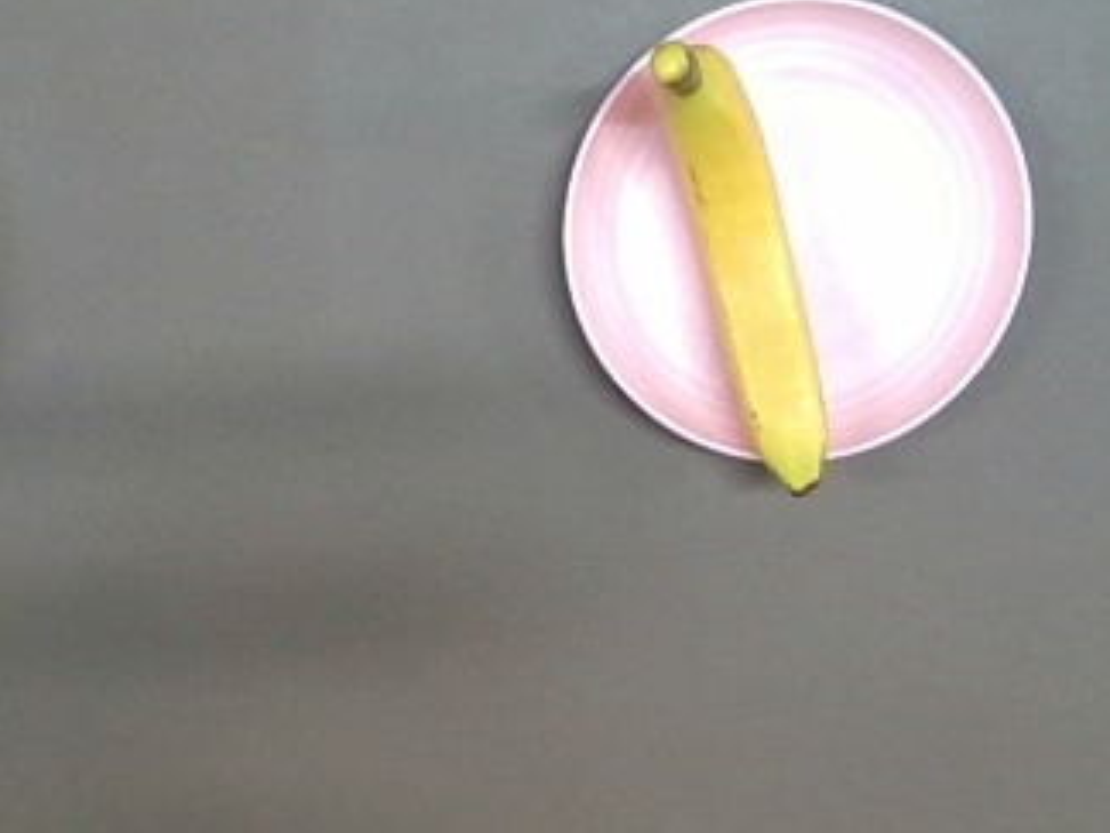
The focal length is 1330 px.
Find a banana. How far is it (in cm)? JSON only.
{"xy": [707, 104], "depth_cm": 50.7}
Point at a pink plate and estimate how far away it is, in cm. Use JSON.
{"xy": [895, 155], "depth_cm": 56.8}
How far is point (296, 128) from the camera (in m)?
0.588
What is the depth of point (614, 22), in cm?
57.2
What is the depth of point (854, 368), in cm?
58.5
